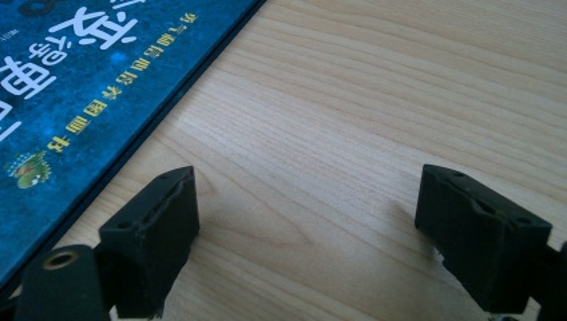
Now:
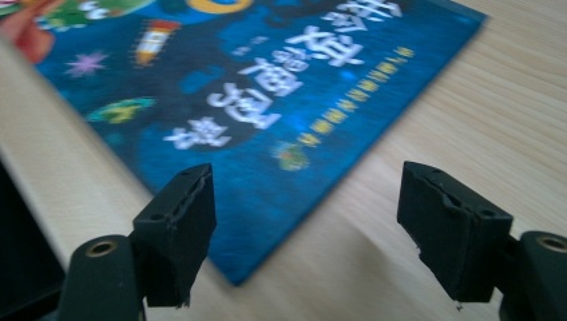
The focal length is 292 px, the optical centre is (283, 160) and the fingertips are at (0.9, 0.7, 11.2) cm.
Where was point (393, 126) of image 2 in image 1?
[176, 104]
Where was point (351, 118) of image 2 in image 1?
[111, 106]
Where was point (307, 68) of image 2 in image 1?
[65, 58]
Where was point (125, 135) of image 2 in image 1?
out of view
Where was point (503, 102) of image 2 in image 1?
[300, 52]
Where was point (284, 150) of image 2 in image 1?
[23, 164]
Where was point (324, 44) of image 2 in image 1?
[95, 26]
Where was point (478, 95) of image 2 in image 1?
[275, 50]
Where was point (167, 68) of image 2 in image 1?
out of view
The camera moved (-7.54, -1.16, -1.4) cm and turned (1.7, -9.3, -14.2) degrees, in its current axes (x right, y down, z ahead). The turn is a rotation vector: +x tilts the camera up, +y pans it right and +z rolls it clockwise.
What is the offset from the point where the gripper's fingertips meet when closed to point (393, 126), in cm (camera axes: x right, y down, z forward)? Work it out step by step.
In image 1: (176, 104)
Lens distortion: small
Corrected for the turn = (176, 104) rotated by (-1.7, 9.3, 14.2) degrees = (242, 97)
Parallax in x = 242 - 393 = -151 px
Pixels from centre = 242 - 283 = -41 px
Depth = (focal length * move right - pixels from centre * move ahead) / parallax = (292 * (-7.54) - (-41) * (-1.4)) / (-151) = (-2201.68 - 57.4) / (-151) = -2259.08 / (-151) = 15.0 cm
Right of the camera = (x - centre x) * depth / focal length = (393 - 283) * 15.0 / 292 = 5.7 cm
Down from the camera = (y - centre y) * depth / focal length = (126 - 160) * 15.0 / 292 = -1.7 cm
Offset = (right, down, depth) - fingertips = (5.7, -1.7, 15.0) - (0.9, 0.7, 11.2) = (4.8, -2.4, 3.8) cm
Between the fingers? no
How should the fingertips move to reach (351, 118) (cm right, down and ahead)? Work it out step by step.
In image 1: (111, 106)
Lens distortion: small
Corrected for the turn = (111, 106) rotated by (-1.7, 9.3, 14.2) degrees = (186, 87)
Parallax in x = 186 - 351 = -165 px
Pixels from centre = 186 - 283 = -97 px
Depth = (focal length * move right - pixels from centre * move ahead) / parallax = (292 * (-7.54) - (-97) * (-1.4)) / (-165) = (-2201.68 - 135.8) / (-165) = -2337.48 / (-165) = 14.2 cm
Right of the camera = (x - centre x) * depth / focal length = (351 - 283) * 14.2 / 292 = 3.3 cm
Down from the camera = (y - centre y) * depth / focal length = (118 - 160) * 14.2 / 292 = -2.0 cm
Offset = (right, down, depth) - fingertips = (3.3, -2.0, 14.2) - (0.9, 0.7, 11.2) = (2.4, -2.7, 3.0) cm
Between the fingers? no
